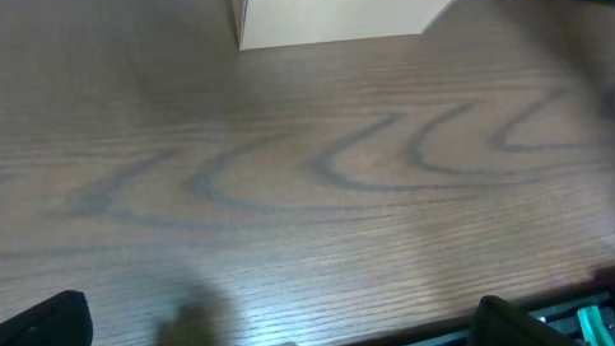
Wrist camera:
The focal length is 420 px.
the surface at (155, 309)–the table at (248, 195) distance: 12.6 centimetres
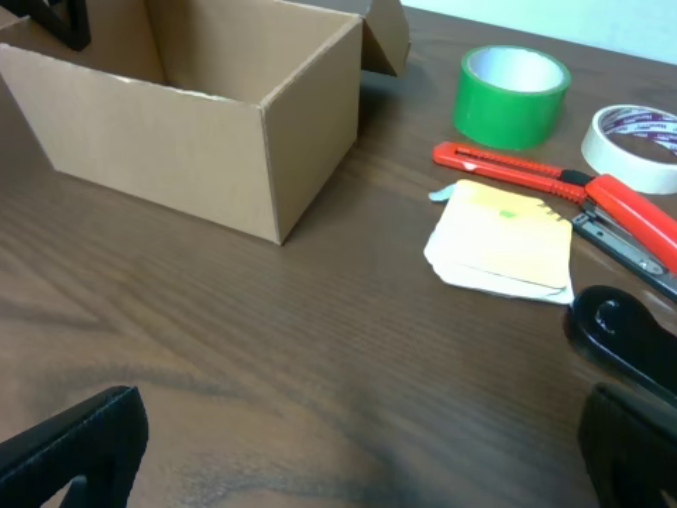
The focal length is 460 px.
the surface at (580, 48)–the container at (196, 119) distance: 46.7 centimetres
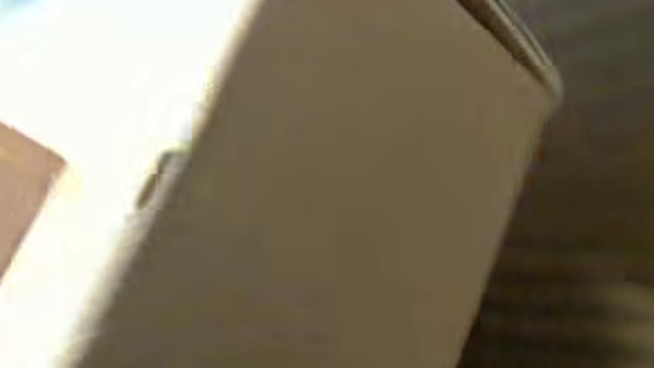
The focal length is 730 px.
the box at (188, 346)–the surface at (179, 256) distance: 0.8 centimetres
